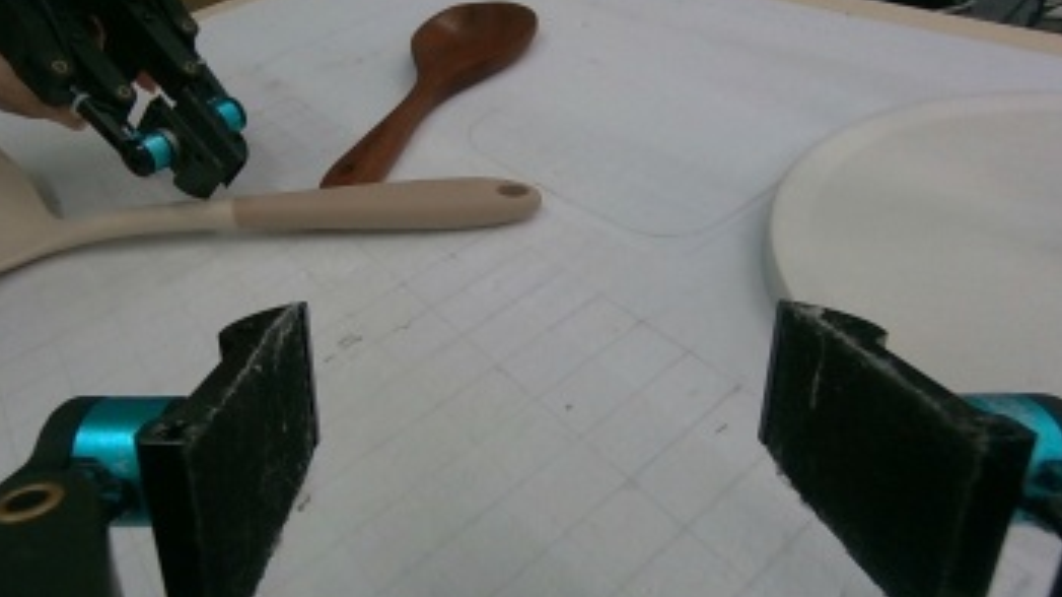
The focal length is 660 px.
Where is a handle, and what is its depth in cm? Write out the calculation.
Location: (451, 202)
Edge pixels: (235, 217), (539, 198)
Size in pixels = √((539 − 235)² + (217 − 198)²) = 305 px
Actual size ≈ 13.2 cm
Depth = focal length × actual size ÷ size in pixels = 660 × 13.2 ÷ 305 = 28.6 cm
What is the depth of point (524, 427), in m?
0.201
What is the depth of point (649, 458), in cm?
18.7
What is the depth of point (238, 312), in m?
0.260
